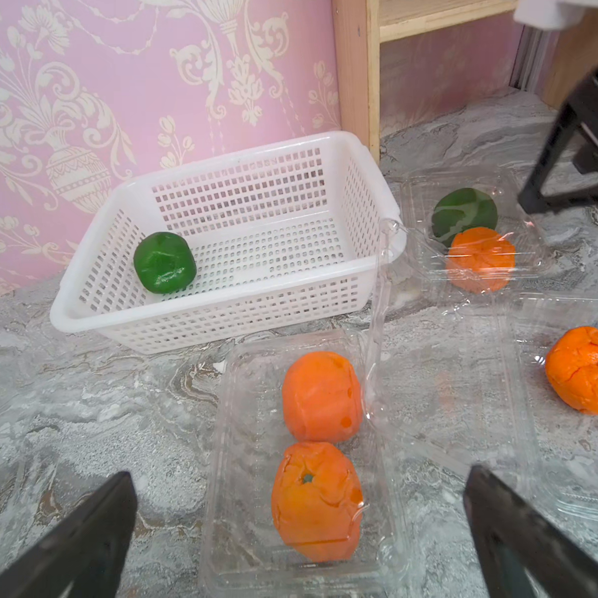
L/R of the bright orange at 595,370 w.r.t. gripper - Right.
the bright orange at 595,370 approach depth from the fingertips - 6in.
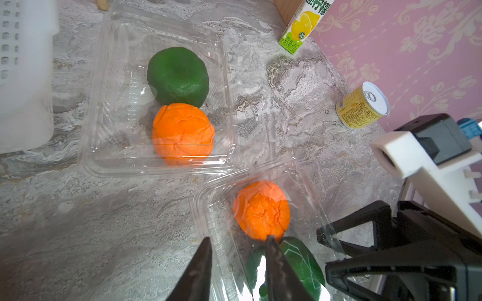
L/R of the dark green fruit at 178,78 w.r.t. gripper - Left.
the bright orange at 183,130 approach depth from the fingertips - 4in.
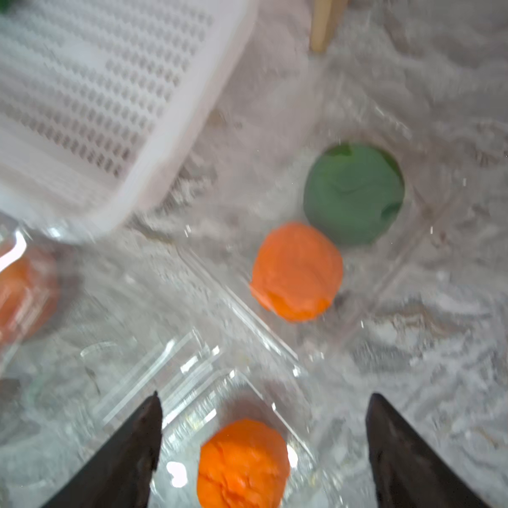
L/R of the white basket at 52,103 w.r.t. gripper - Left.
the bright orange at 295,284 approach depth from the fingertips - 4in.
